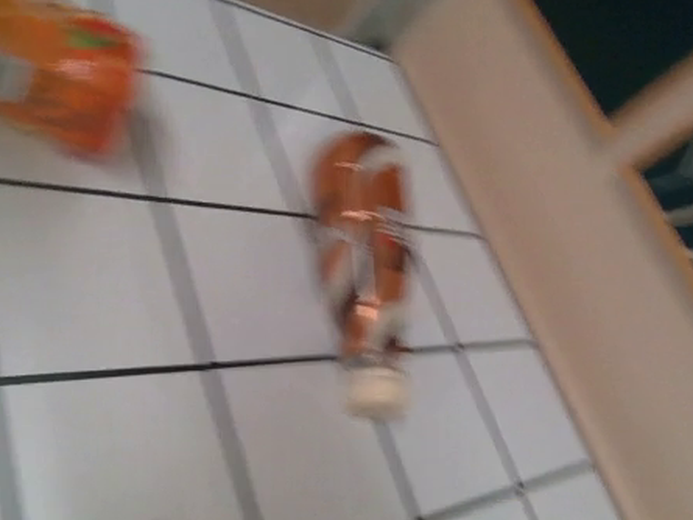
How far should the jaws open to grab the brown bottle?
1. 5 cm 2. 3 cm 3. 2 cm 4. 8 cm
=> 1
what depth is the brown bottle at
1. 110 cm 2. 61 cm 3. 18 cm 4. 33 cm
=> 4
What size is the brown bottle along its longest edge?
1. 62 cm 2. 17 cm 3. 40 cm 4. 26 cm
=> 2
